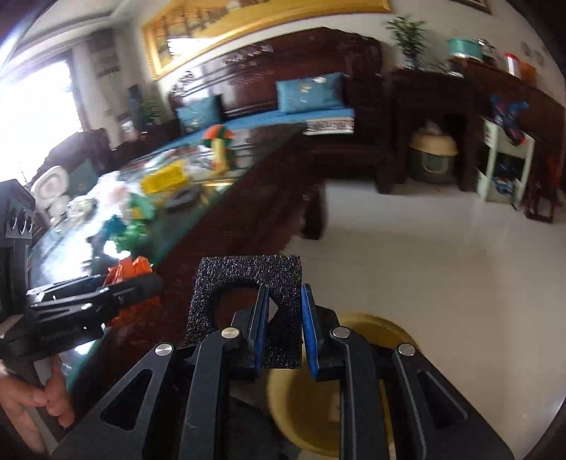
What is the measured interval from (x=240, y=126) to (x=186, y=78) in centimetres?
109.5

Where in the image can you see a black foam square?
(247, 301)

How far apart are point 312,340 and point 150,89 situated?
117.52 inches

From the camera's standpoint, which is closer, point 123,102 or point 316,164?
point 316,164

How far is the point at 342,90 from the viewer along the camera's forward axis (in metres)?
1.209

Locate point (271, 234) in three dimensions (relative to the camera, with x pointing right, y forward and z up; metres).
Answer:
(-0.024, 0.523, 0.009)

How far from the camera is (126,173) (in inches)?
34.55

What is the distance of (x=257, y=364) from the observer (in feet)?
0.210

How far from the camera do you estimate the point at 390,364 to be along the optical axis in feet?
0.204

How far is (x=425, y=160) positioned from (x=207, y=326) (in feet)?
4.501

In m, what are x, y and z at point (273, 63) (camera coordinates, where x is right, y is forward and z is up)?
(-0.066, 1.312, 1.372)

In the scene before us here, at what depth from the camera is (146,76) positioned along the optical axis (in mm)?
1697

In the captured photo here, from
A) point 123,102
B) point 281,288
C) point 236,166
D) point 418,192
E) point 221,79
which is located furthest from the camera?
point 123,102

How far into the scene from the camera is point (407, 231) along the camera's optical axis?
0.881 meters

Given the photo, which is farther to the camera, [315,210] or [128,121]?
[128,121]

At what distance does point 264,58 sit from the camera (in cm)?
130.0

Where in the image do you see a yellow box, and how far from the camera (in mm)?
[164,180], 438 mm

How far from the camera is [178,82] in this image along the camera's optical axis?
165.8 cm

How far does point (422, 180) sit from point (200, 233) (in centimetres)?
132.7
